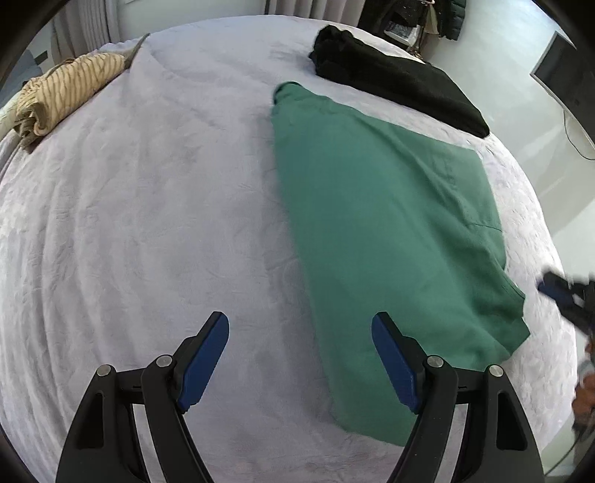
Operator: which one closer to camera, the surface at (173, 237) or the surface at (250, 72)?
Robot: The surface at (173, 237)
Operator: which one closer to camera, the surface at (289, 58) or the surface at (163, 287)?
Robot: The surface at (163, 287)
Operator: which one closer to camera, the surface at (333, 279) or the surface at (192, 216)?
Robot: The surface at (333, 279)
Operator: How far off is the surface at (138, 320) from whoever took this picture? No need to be exact. Say it as you would aloud.
Robot: Seven inches
Operator: How far apart, point to point, are the surface at (289, 58) and the surface at (138, 320)? No need to be exact. Say it as you would aloud.
Robot: Twenty-one inches
